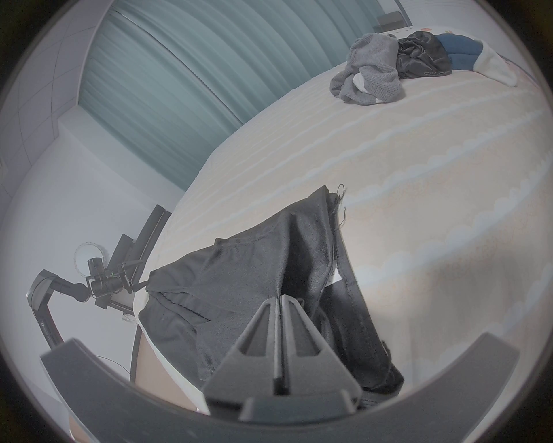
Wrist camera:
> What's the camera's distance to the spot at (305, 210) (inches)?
5.6 in.
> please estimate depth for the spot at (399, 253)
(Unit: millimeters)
It's roughly 92 mm from the lens.
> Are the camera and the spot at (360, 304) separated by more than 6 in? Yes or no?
No.
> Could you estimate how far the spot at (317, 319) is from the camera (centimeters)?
Close to 9.4 cm.
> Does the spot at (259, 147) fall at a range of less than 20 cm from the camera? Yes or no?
No.
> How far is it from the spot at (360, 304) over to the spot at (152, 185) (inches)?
~107.5 in
